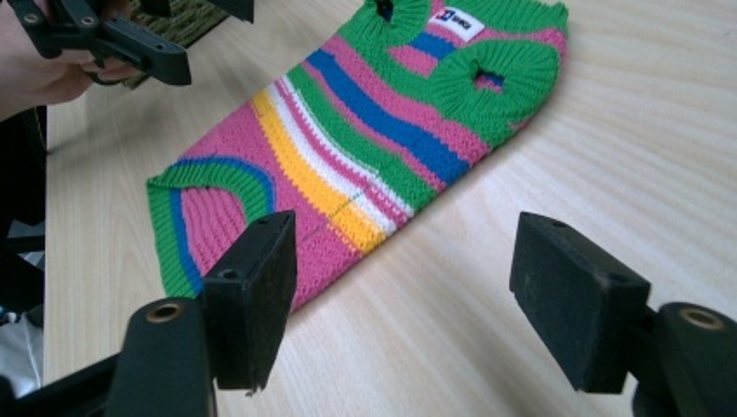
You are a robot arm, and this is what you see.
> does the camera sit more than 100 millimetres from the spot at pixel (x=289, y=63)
Yes.
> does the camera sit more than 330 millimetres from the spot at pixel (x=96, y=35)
No.
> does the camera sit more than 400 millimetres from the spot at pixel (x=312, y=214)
No.
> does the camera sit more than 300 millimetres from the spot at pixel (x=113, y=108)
Yes.
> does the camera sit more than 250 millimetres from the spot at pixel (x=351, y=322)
No.
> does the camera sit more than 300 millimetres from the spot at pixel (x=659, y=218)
No.
